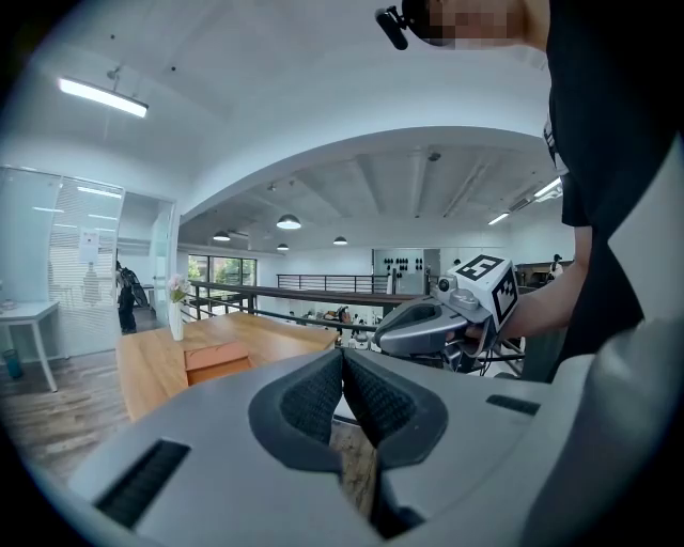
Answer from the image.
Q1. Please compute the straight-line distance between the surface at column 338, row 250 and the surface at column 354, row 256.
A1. 0.75 meters

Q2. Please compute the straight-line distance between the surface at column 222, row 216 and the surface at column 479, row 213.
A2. 9.32 meters

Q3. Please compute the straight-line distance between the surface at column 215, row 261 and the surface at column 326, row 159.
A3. 6.20 meters

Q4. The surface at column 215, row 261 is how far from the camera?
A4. 5.30 meters

